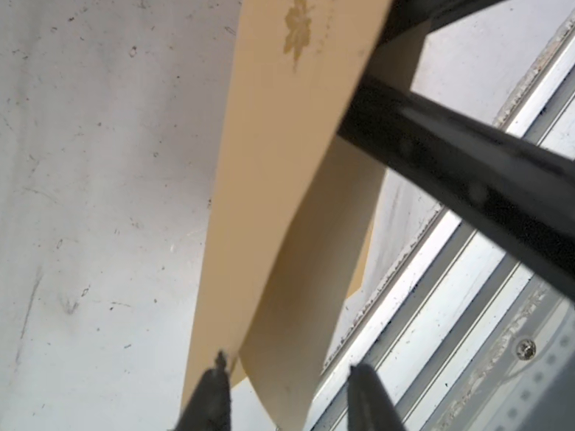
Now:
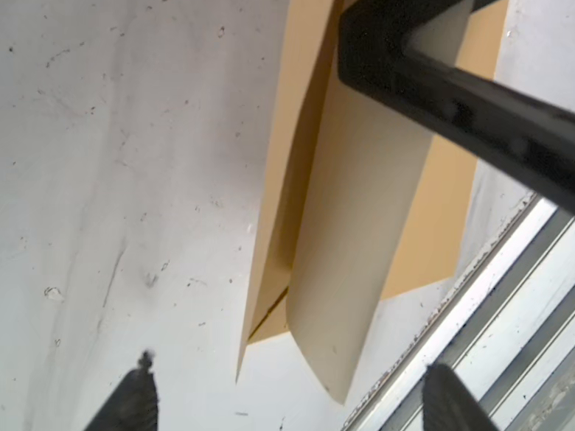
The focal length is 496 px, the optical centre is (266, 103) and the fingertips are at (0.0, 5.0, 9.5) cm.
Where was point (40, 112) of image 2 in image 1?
out of view
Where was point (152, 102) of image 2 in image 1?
[63, 125]
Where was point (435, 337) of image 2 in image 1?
[361, 337]
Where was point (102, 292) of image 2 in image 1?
[19, 323]
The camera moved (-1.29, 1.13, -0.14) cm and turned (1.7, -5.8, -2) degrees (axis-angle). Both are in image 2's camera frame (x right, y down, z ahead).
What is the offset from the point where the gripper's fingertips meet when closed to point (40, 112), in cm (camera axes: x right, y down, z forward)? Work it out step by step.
Match in image 1: out of view, so can't triangulate
Depth ~ 18.7 cm
Right of the camera = (x - centre x) * depth / focal length = (40 - 266) * 18.7 / 496 = -8.5 cm
Down from the camera = (y - centre y) * depth / focal length = (112 - 103) * 18.7 / 496 = 0.3 cm
Offset = (right, down, depth) - fingertips = (-8.5, 0.3, 18.7) - (0.0, 5.0, 9.5) = (-8.5, -4.7, 9.2) cm
If I closed now, would that point be between the fingertips? no
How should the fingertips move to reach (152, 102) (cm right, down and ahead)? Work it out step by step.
Match in image 1: (63, 125)
Lens distortion: small
With the camera's turn undone = (63, 125) rotated by (-1.7, 5.8, 2) degrees = (118, 133)
Parallax in x = 118 - 152 = -34 px
Pixels from centre = 118 - 266 = -148 px
Depth = (focal length * move right - pixels from centre * move ahead) / parallax = (496 * (-1.29) - (-148) * (-0.14)) / (-34) = (-639.84 - 20.72) / (-34) = -660.56 / (-34) = 19.4 cm
Right of the camera = (x - centre x) * depth / focal length = (152 - 266) * 19.4 / 496 = -4.5 cm
Down from the camera = (y - centre y) * depth / focal length = (102 - 103) * 19.4 / 496 = 0.0 cm
Offset = (right, down, depth) - fingertips = (-4.5, 0.0, 19.4) - (0.0, 5.0, 9.5) = (-4.5, -5.0, 9.9) cm
If I closed now, would that point be between the fingertips? no
